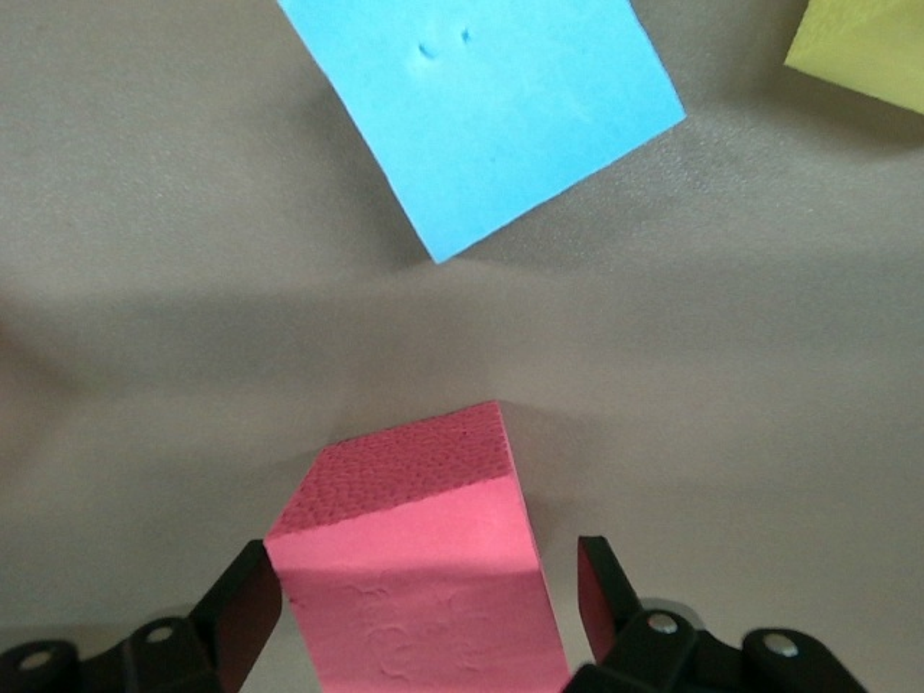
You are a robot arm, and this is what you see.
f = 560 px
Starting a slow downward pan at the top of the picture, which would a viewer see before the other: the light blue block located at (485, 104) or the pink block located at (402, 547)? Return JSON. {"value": "the light blue block"}
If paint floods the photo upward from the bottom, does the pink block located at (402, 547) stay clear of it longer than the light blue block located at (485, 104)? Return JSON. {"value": "no"}
